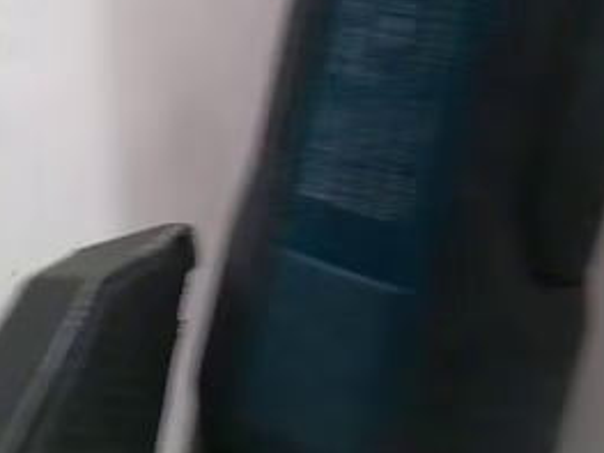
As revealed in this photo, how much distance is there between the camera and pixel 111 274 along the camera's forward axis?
0.272 ft

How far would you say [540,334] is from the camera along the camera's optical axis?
0.267 feet

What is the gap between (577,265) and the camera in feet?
0.269

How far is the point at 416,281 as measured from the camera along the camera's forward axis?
0.076 meters

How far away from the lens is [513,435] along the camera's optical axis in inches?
3.26

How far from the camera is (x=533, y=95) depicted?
7.3 cm

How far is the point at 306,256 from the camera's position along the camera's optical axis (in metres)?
0.080

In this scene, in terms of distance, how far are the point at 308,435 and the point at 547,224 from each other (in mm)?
28

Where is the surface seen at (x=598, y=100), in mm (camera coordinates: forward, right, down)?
(75, 25, -11)

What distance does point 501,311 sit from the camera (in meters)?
0.078

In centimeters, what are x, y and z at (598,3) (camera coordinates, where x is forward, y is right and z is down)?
(7.3, 2.5, -1.9)

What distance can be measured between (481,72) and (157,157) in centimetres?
5.8

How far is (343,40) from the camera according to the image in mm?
76

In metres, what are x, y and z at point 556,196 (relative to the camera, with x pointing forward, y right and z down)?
(0.077, 0.022, -0.003)
